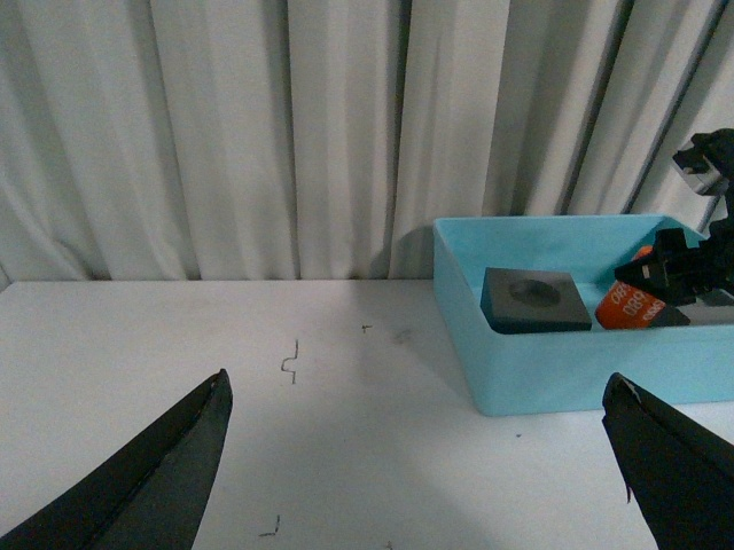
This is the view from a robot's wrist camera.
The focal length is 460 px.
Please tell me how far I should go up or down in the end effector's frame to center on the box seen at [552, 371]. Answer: 19.3 cm down
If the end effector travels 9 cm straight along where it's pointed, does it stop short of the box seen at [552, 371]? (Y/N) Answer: Y
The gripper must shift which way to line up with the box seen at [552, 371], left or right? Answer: right
